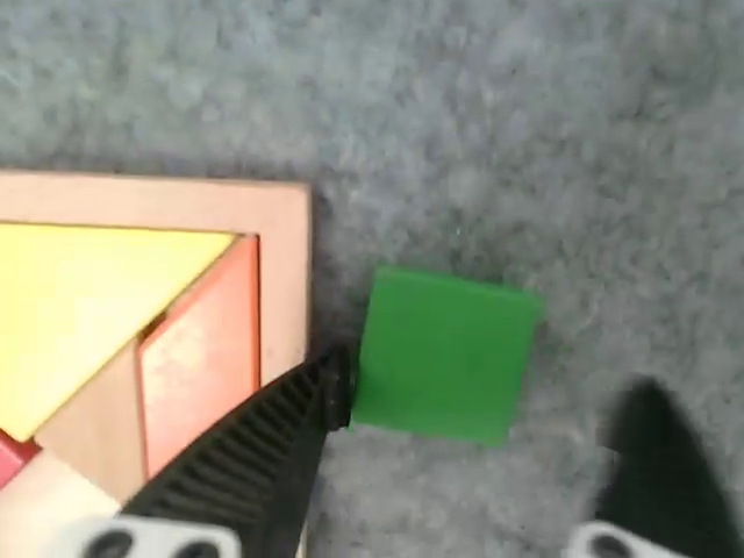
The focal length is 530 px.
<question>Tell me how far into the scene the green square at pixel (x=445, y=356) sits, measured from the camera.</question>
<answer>11.8 cm</answer>
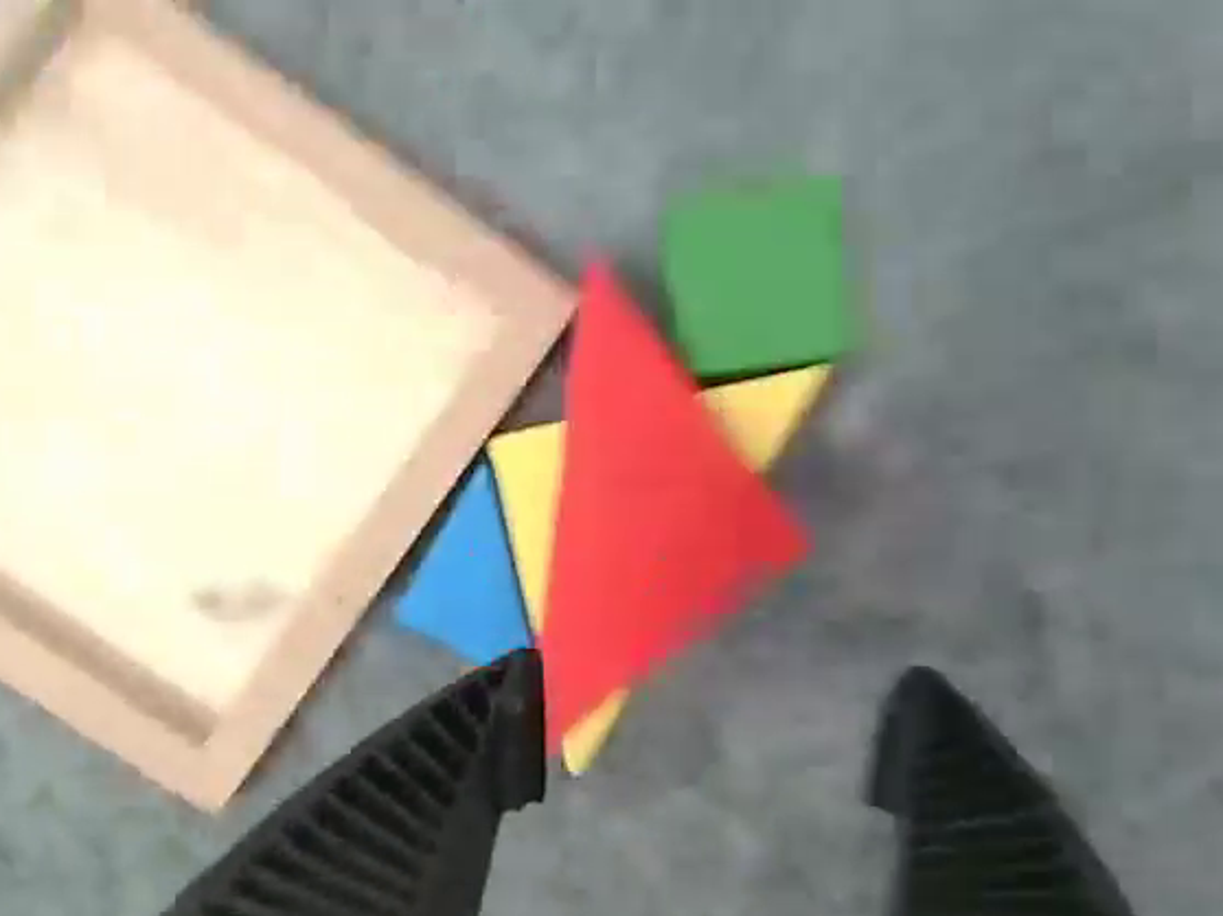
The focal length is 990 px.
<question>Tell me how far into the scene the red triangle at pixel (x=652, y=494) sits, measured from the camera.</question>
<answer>20.3 cm</answer>
